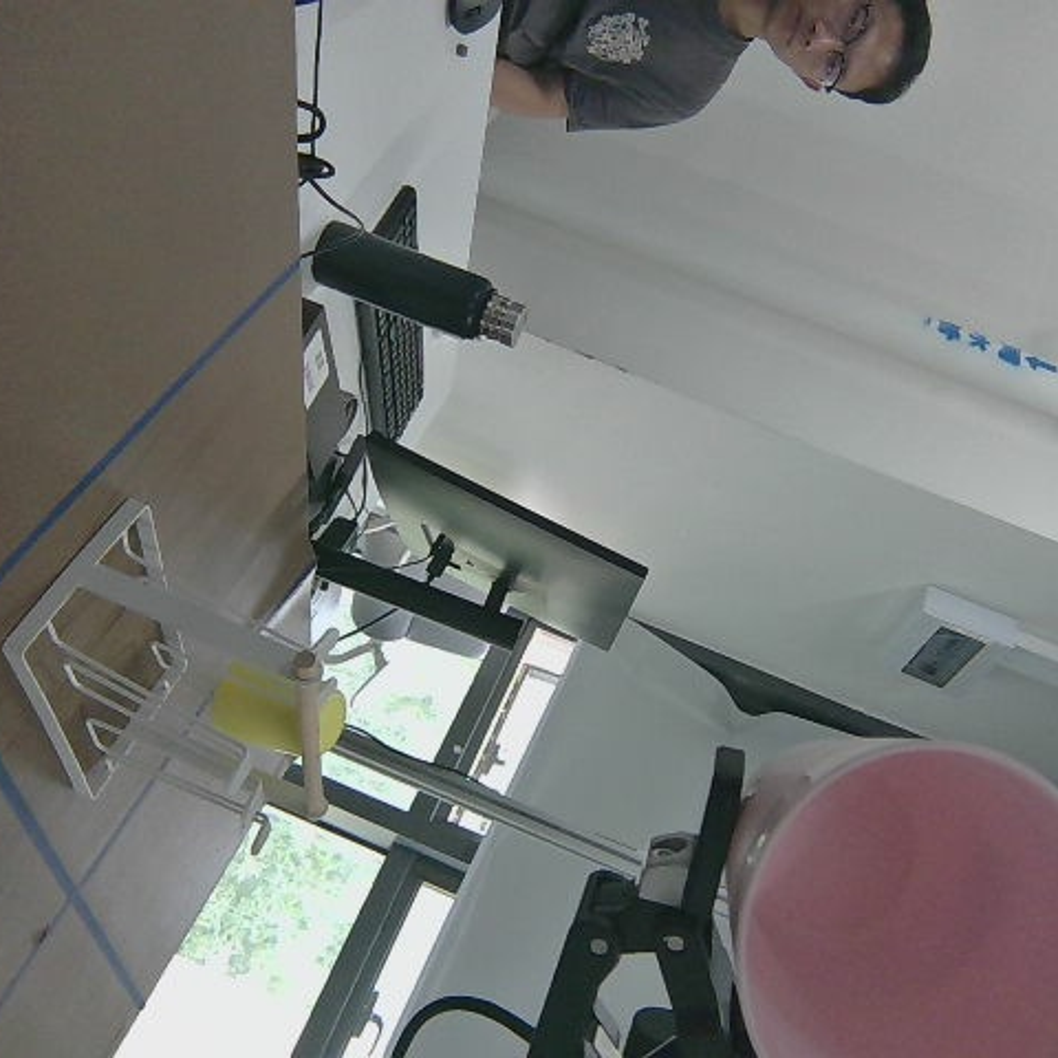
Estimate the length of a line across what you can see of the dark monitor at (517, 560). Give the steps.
True span ~ 32.6 cm
Endpoints: (377, 491), (628, 615)
Span in the image = sqrt((628 - 377)**2 + (615 - 491)**2) = 280 px
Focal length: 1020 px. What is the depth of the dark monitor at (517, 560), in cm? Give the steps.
Distance from the camera = focal length * true span / span in the image = 1020 * 32.6 / 280 = 118.8 cm
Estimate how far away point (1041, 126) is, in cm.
238.4
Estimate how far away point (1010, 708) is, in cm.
285.6
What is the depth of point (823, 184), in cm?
266.7
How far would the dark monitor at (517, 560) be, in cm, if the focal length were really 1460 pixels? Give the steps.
Distance from the camera = focal length * true span / span in the image = 1460 * 32.6 / 280 = 170.0 cm
